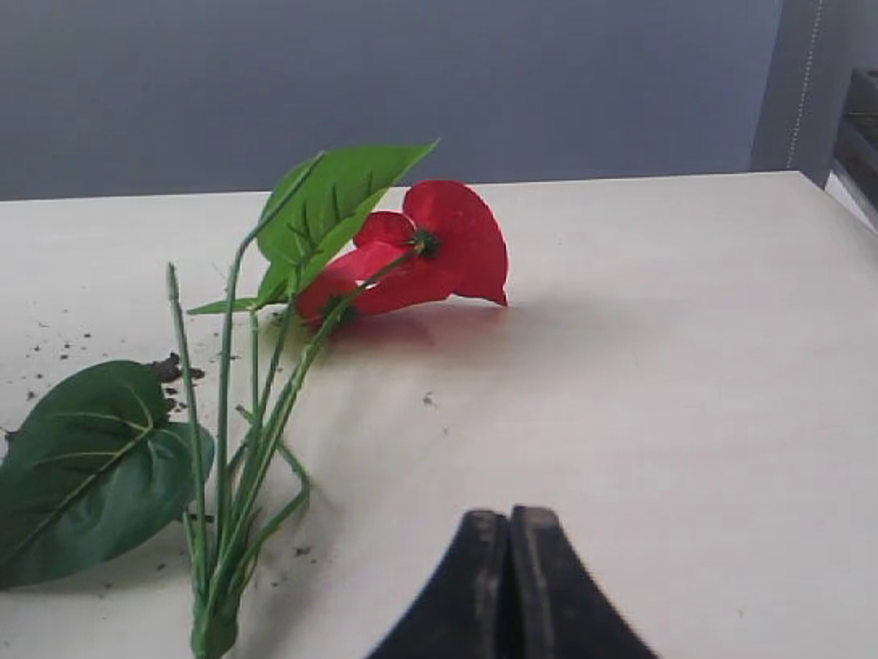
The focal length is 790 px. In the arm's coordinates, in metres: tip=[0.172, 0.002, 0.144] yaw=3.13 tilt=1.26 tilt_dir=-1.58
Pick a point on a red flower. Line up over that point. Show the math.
Red flower: pixel (427, 248)
Going straight down, the gripper lands: below the picture
Error right in the picture ≈ -0.048 m
Error up in the picture ≈ 0.337 m
Picture right, in the arm's axes = (cos(yaw), sin(yaw)) = (cos(3.13), sin(3.13)) = (-1.000, 0.012)
Picture up, in the arm's axes = (-sin(yaw), cos(yaw)) = (-0.012, -1.000)
Move = error right * picture right + error up * picture up = -0.048 * (-1.000, 0.012) + 0.337 * (-0.012, -1.000) = (0.044, -0.338) m
Target = tip + move = (0.172, 0.002) + (0.044, -0.338) = (0.216, -0.336) m
Distance to move = sqrt(0.044^2 + (-0.338)^2) = 0.341 m
Lined up to begin with (within 0.02 m)? 0.341 >= 0.02, so no
